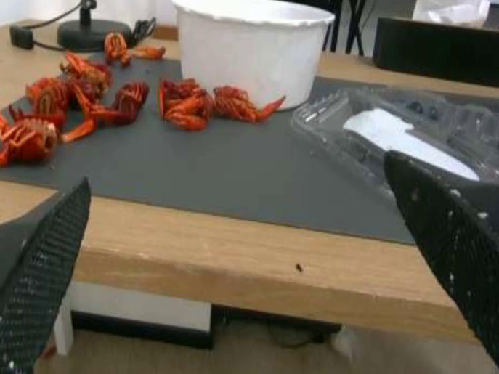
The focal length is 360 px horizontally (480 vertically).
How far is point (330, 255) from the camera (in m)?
0.24
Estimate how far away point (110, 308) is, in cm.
116.7
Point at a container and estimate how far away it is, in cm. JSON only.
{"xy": [253, 44], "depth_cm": 40.8}
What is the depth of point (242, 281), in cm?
22.6
